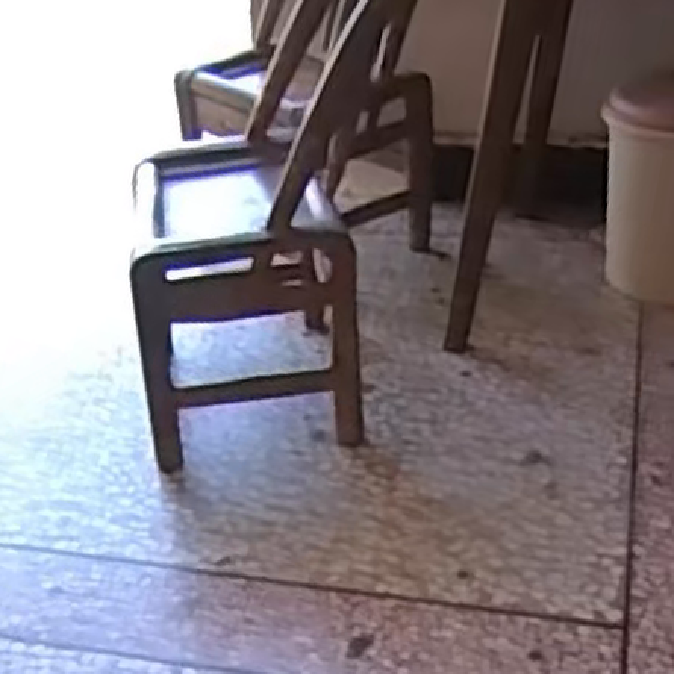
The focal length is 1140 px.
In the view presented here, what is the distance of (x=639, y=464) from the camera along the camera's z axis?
4.719 ft

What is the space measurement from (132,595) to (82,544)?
12.7 centimetres

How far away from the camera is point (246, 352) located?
5.875 ft

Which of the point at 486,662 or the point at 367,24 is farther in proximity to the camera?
the point at 367,24

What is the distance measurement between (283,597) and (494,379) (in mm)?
555

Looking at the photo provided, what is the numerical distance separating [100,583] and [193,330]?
63.8 cm

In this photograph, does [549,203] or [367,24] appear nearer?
[367,24]

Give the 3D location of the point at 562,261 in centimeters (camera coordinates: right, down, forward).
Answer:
(39.2, -12.9, 200.2)

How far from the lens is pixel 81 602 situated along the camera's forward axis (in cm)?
124.5

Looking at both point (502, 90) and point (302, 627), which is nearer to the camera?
point (302, 627)

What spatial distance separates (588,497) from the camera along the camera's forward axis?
1.383 metres

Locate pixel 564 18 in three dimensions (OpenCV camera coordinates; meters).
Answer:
(0.393, -0.548, 2.034)

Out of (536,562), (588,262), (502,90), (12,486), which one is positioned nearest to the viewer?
(536,562)

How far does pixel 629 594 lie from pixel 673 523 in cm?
14.6

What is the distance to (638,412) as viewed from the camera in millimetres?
1566

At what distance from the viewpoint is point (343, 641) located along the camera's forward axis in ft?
3.883

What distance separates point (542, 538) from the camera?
4.330ft

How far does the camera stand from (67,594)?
125.8 centimetres

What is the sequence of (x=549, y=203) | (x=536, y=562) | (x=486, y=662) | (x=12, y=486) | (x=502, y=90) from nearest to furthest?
(x=486, y=662) → (x=536, y=562) → (x=12, y=486) → (x=502, y=90) → (x=549, y=203)

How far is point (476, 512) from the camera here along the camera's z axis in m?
1.367

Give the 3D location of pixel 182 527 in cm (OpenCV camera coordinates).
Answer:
(-18.7, 23.2, 135.9)

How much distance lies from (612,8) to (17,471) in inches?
50.24

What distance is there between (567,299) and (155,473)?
77.3 cm
